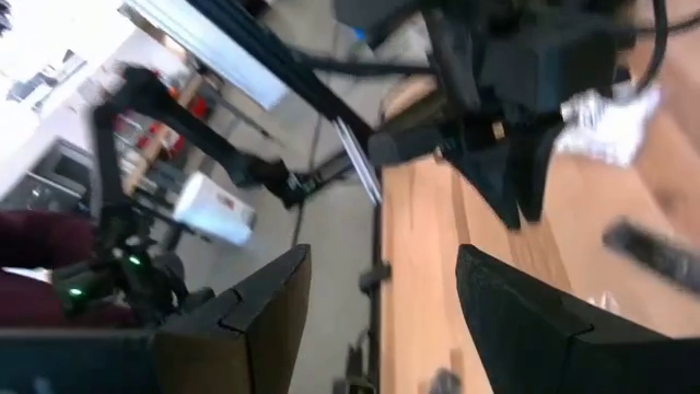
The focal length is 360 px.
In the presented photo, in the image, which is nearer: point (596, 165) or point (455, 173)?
point (596, 165)

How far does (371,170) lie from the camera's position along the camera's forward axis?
2.022 feet

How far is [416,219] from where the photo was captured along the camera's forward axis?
0.519 meters

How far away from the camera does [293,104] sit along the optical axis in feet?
12.749

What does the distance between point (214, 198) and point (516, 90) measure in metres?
2.863

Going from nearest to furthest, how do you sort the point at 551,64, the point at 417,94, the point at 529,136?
the point at 551,64
the point at 529,136
the point at 417,94

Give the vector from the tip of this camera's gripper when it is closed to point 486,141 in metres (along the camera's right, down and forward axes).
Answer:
(0.080, -0.056, 0.127)

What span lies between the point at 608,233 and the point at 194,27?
4.035 m

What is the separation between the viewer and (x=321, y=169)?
783 mm

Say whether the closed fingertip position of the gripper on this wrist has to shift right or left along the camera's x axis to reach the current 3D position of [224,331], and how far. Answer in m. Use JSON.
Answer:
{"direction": "left", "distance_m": 0.031}

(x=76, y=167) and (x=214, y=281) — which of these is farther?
(x=76, y=167)

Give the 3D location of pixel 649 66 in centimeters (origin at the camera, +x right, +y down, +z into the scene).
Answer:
(32.1, -14.1, 37.7)

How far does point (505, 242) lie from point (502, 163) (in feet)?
0.611

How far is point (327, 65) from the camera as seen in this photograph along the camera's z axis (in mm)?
544

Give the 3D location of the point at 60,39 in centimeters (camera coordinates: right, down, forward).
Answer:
(-320.2, -174.6, 388.6)

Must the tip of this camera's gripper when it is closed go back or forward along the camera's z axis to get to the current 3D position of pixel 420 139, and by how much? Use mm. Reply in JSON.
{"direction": "forward", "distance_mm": 110}

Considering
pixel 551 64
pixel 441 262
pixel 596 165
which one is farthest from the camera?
pixel 441 262

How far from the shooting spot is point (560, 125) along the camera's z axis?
234mm

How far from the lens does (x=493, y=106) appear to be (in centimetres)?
22.5

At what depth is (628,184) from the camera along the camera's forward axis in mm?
335

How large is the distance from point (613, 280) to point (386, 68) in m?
0.400

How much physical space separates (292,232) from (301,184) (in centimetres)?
172.2

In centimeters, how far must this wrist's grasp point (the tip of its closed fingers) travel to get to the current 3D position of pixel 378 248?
44.1

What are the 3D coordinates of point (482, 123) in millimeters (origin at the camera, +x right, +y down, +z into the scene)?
(88, -49, 234)

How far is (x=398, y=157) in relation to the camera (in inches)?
8.60

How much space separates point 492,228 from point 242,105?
4.440m

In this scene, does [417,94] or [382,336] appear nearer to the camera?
[382,336]
